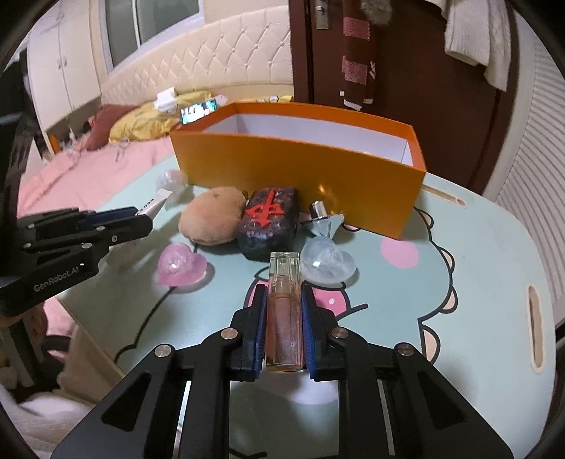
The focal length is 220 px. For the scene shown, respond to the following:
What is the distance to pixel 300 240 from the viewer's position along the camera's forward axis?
0.171 meters

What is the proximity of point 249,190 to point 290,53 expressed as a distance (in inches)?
27.99

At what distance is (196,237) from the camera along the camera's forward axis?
151 mm

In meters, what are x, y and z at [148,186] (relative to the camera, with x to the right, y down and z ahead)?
(-0.180, -0.069, 0.250)

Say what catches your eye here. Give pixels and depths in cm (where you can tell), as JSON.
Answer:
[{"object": "clear heart", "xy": [328, 263]}, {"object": "red character", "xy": [264, 219], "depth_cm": 14.3}, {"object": "clear lip-gloss bottle", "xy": [284, 300]}, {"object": "tan plush toy", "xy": [211, 219], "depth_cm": 14.7}, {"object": "pink heart", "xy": [180, 265], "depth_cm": 14.0}]

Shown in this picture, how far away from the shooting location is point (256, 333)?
0.077 metres

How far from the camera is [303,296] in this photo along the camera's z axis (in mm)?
104

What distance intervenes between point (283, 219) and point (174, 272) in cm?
8.4

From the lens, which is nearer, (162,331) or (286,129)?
(162,331)

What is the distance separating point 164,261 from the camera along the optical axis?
0.469 ft

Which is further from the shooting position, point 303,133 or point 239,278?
point 303,133

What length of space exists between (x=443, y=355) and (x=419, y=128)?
0.733m

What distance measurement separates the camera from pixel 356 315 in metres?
0.126

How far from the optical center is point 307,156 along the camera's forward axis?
0.147m

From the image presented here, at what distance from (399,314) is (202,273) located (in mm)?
136

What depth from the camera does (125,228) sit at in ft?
0.426

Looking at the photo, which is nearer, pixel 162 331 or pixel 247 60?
pixel 162 331

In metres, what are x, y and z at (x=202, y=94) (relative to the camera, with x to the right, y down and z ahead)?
(-0.349, -0.634, 0.770)
